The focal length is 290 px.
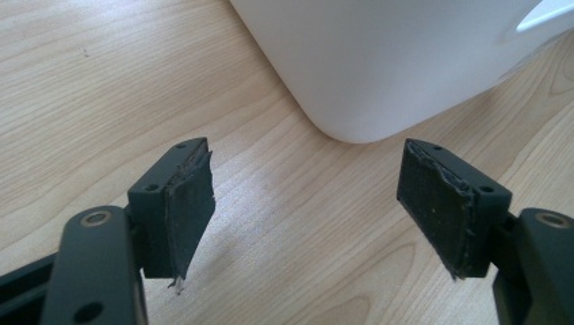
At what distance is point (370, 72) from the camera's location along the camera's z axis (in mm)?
120

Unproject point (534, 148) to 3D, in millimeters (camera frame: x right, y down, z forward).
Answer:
(171, -10, 201)

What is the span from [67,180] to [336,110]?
14.0 centimetres

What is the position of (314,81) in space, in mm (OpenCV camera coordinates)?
(14, -41, 147)

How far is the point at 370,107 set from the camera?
13.9 cm

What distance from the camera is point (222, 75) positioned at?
0.616 ft

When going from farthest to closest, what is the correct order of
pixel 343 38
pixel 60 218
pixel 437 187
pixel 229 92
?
pixel 229 92 > pixel 60 218 > pixel 343 38 > pixel 437 187

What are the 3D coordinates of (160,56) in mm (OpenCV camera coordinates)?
(-81, -68, 187)

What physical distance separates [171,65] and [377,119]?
130 millimetres

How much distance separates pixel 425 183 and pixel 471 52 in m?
0.061

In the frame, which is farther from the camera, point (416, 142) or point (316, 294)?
point (316, 294)

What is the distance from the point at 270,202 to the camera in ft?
0.513

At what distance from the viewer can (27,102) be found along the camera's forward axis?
160mm

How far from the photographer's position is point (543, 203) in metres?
0.183

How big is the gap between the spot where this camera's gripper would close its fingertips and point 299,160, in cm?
6.2

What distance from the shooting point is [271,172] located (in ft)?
0.537

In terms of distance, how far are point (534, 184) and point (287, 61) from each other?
6.92 inches

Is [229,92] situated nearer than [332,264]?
No

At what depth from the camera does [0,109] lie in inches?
6.14

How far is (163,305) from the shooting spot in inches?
5.08

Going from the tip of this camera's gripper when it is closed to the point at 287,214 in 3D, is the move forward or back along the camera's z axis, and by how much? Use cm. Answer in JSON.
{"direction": "forward", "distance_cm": 4.7}

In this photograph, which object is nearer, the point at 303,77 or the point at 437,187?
the point at 437,187

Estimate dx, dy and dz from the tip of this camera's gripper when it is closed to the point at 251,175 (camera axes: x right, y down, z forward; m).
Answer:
(-0.024, 0.012, 0.054)

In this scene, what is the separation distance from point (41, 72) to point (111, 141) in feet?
0.209

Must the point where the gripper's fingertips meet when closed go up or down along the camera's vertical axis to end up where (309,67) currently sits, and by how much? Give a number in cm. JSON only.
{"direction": "up", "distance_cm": 4.2}

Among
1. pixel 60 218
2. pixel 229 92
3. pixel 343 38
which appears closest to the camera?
pixel 343 38
